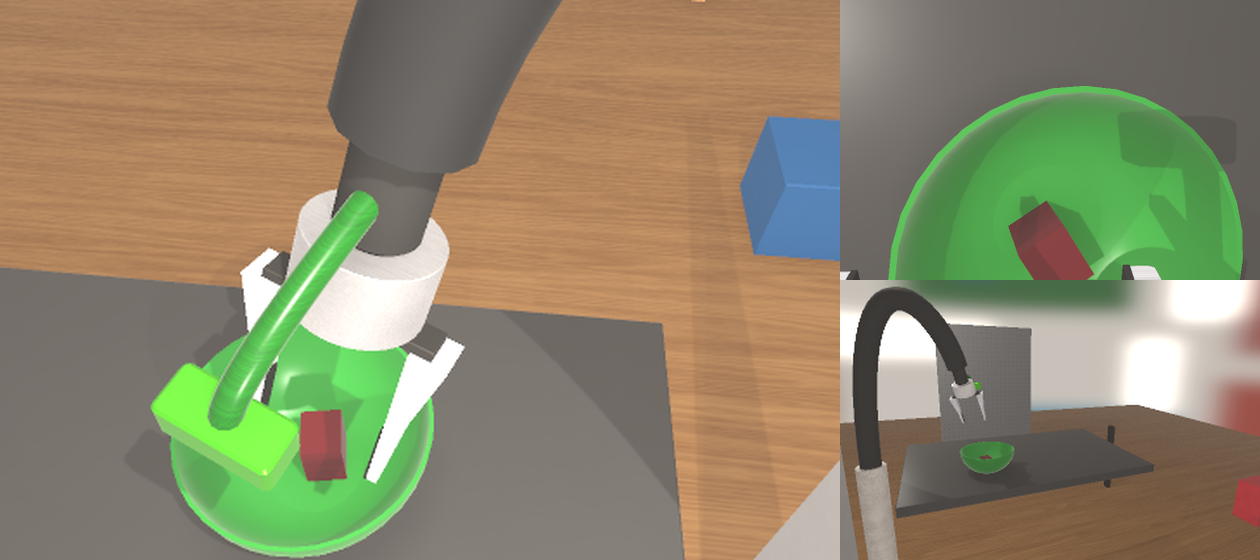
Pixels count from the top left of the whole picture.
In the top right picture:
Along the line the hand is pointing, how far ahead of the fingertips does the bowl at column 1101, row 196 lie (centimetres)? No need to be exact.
around 15 centimetres
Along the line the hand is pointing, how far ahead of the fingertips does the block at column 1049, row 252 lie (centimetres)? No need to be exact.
around 10 centimetres
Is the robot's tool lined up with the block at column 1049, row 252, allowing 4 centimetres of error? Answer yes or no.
no
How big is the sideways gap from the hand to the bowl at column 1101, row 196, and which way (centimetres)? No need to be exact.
6 centimetres to the right
